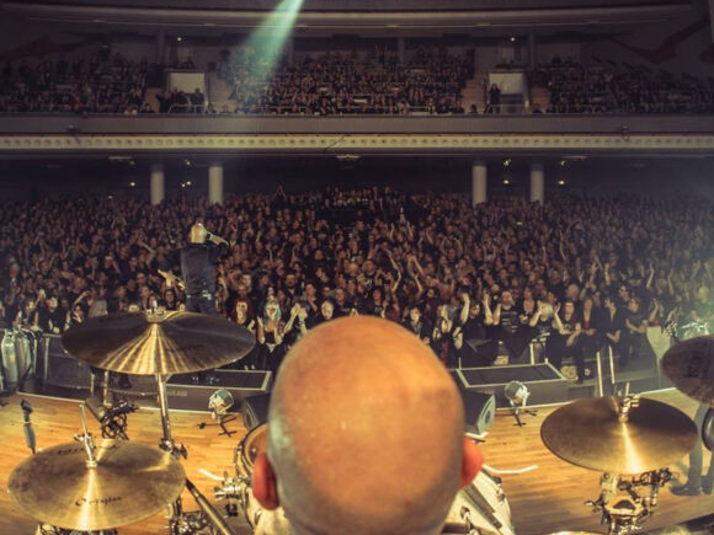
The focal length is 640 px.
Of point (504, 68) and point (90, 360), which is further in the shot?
point (504, 68)

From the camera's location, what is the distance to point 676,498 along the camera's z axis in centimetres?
551

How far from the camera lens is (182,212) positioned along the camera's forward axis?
53.0 ft

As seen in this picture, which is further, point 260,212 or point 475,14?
point 475,14

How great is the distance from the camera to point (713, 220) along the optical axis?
16.1 meters

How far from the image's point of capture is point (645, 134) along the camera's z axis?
1694 cm

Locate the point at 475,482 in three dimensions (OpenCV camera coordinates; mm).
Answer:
(825, 1485, 4404)

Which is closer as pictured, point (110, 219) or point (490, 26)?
point (110, 219)

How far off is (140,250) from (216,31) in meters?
13.1

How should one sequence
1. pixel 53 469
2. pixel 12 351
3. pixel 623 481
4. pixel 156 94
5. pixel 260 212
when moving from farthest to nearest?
pixel 156 94 > pixel 260 212 > pixel 12 351 > pixel 623 481 > pixel 53 469

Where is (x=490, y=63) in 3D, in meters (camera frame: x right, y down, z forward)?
(5.09, -7.77, 23.84)

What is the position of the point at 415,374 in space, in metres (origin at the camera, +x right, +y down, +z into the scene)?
(0.10, 0.18, 1.09)

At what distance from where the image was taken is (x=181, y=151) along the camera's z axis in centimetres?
1781

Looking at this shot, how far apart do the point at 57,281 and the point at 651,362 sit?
8.76 metres

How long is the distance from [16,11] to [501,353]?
19.9m

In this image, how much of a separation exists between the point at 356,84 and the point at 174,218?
8.17 metres

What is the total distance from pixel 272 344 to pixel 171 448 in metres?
4.36

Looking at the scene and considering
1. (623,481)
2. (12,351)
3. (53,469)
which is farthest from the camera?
(12,351)

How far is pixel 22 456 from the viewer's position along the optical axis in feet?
21.4

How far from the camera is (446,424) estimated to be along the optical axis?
3.61ft

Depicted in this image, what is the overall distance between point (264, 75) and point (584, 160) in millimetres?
11355

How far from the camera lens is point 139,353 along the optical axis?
3.60 m

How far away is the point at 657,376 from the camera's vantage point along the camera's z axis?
8.02m
